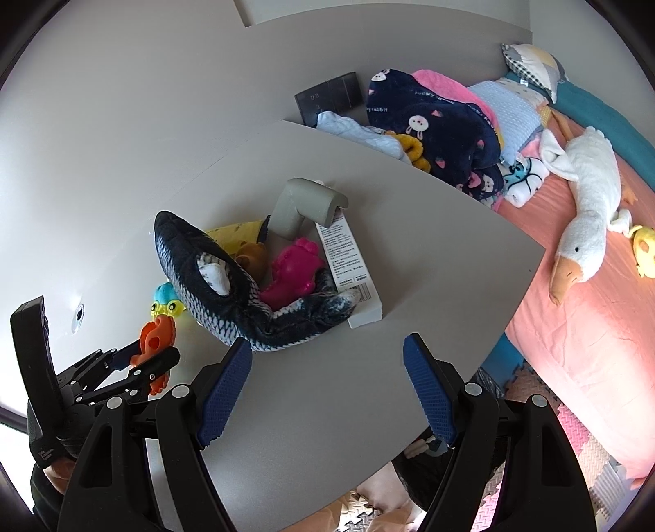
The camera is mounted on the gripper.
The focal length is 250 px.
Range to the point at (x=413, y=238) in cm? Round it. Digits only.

23

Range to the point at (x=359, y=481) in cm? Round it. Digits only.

14

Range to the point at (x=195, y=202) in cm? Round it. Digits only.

35

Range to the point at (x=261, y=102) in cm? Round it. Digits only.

38

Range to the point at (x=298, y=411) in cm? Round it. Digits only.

17

